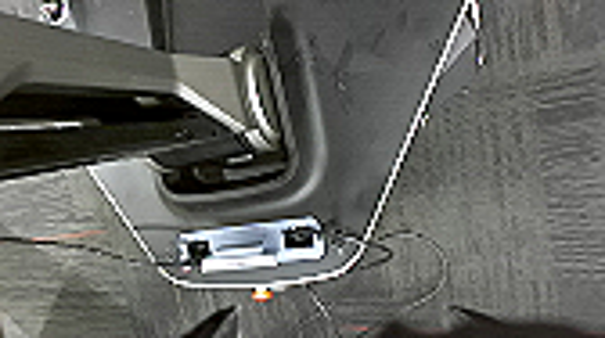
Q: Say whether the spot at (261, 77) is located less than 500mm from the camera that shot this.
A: Yep
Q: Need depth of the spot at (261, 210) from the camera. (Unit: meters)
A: 0.428m
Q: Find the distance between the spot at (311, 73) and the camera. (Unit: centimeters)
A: 39.4cm
